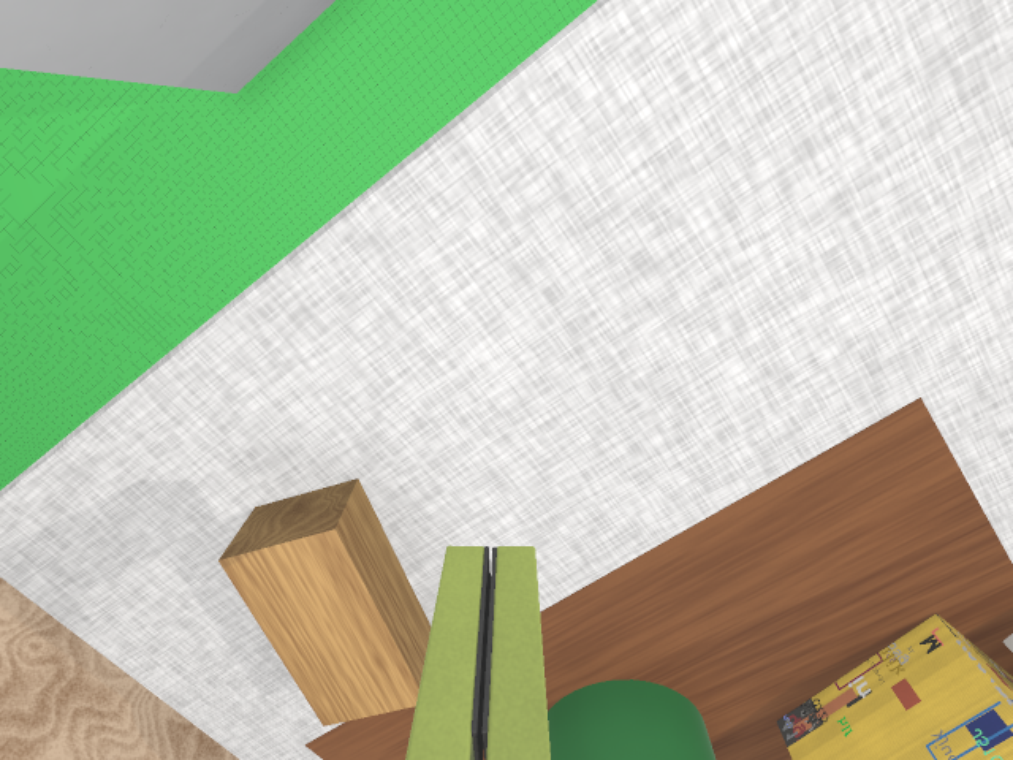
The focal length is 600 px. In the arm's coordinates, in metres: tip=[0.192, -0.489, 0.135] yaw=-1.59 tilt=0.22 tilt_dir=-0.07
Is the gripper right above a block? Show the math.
Block: pixel (333, 600)
Going straight down, the gripper lands at: (503, 386)
Error right in the picture ≈ -0.059 m
Error up in the picture ≈ -0.067 m
Picture right, in the arm's axes = (cos(yaw), sin(yaw)) = (cos(-1.59), sin(-1.59)) = (-0.019, -1.000)
Picture up, in the arm's axes = (-sin(yaw), cos(yaw)) = (1.000, -0.019)
Move = error right × picture right + error up × picture up = -0.059 × (-0.019, -1.000) + (-0.067) × (1.000, -0.019) = (-0.066, 0.060) m
Target = tip + move = (0.192, -0.489) + (-0.066, 0.060) = (0.126, -0.429) m
Distance to move = √((-0.066)² + 0.060²) = 0.089 m
Lined up (within 0.02 m)? 0.089 ≥ 0.02, so no
